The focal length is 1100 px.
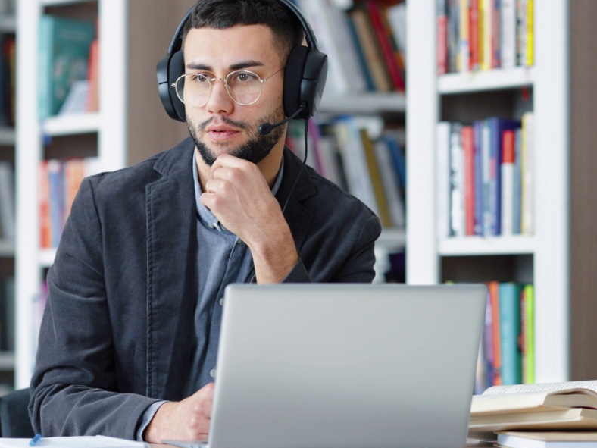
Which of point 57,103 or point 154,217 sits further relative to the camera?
point 57,103

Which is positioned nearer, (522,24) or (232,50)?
(232,50)

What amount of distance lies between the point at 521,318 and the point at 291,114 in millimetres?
1085

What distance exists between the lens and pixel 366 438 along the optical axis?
1.19m

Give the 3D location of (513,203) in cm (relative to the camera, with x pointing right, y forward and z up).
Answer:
(51, 261, 5)

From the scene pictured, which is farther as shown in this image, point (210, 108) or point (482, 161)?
point (482, 161)

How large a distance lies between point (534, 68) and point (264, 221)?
1.26 metres

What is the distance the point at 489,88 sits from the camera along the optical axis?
8.70 ft

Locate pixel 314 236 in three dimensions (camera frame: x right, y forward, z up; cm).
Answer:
(3, 176, -2)

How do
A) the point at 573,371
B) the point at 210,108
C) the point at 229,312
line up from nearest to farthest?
the point at 229,312, the point at 210,108, the point at 573,371

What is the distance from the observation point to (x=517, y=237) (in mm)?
2569

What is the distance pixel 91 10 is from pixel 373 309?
2.49 metres

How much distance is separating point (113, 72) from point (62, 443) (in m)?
1.94

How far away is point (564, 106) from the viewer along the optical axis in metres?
2.50

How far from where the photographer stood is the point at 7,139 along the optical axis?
431cm

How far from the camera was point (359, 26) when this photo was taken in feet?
12.1

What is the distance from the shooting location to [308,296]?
1116mm

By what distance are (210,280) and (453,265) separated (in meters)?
1.19

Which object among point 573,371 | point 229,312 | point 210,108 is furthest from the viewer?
point 573,371

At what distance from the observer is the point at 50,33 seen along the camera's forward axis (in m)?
3.21

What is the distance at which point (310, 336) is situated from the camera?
3.70ft

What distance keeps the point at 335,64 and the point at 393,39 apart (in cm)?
29

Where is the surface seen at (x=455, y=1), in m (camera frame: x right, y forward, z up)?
(0.39, 2.73, 0.55)
